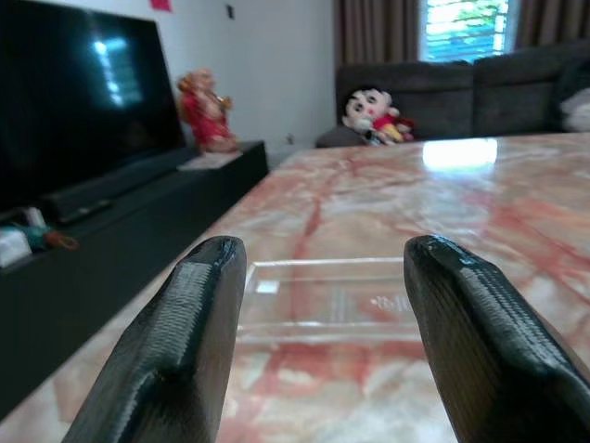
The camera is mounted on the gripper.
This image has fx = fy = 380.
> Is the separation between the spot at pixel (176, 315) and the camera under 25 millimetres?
No
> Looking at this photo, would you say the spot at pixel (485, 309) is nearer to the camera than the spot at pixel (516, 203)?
Yes
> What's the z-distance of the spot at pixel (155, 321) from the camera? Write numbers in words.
Sixty-two millimetres
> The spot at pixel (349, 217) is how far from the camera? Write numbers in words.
Five hundred twenty millimetres
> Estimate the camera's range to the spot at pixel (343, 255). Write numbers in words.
Four hundred sixteen millimetres
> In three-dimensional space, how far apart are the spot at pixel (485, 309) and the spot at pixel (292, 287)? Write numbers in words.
Three hundred eleven millimetres
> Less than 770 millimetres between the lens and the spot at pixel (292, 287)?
Yes
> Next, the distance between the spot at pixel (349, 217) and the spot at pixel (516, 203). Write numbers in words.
Two hundred twenty millimetres
